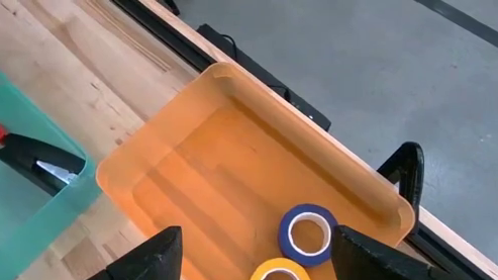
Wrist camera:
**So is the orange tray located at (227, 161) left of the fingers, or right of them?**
left

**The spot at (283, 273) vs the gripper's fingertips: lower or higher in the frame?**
lower

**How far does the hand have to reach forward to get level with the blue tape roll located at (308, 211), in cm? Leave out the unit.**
21.0

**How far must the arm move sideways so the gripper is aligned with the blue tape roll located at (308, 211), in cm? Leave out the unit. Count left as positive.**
-7.0

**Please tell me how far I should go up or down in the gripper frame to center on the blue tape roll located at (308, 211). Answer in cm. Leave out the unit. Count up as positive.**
-9.1

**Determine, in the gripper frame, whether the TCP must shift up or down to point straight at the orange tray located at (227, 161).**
down

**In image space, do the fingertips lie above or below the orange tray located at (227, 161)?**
below

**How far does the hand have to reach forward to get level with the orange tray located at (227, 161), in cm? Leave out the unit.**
27.5

